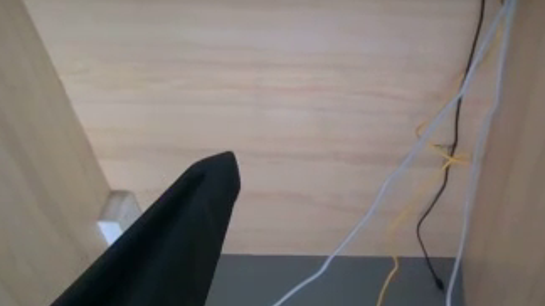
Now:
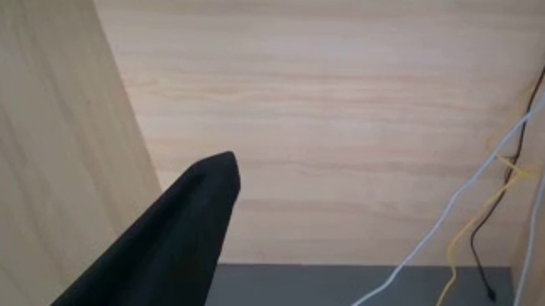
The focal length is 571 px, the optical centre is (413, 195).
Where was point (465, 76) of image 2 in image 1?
[394, 63]
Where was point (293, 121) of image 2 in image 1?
[228, 109]
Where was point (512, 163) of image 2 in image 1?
[447, 152]
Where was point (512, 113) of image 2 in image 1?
[445, 101]
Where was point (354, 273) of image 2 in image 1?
[297, 262]
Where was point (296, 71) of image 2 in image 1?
[226, 58]
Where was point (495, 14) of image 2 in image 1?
[418, 0]
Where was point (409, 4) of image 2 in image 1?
out of view
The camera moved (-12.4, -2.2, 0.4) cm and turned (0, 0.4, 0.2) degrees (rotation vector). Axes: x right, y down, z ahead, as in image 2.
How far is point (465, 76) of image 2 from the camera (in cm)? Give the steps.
In image 1: (394, 63)
Lens distortion: small
Without the rotation = (394, 63) rotated by (0, -0.4, -0.2) degrees = (390, 63)
Shift in x = 390 - 465 = -75 px
Pixels from centre = 390 - 413 = -23 px
Depth = (focal length * move right - pixels from centre * move ahead) / shift = (571 * (-12.4) - (-23) * 0.4) / (-75) = (-7080.4 - (-9.2)) / (-75) = -7071.2 / (-75) = 94.3 cm
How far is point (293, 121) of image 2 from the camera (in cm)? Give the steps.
In image 1: (228, 109)
Lens distortion: small
Without the rotation = (228, 109) rotated by (0, -0.4, -0.2) degrees = (223, 109)
Shift in x = 223 - 293 = -70 px
Pixels from centre = 223 - 413 = -190 px
Depth = (focal length * move right - pixels from centre * move ahead) / shift = (571 * (-12.4) - (-190) * 0.4) / (-70) = (-7080.4 - (-76)) / (-70) = -7004.4 / (-70) = 100.1 cm
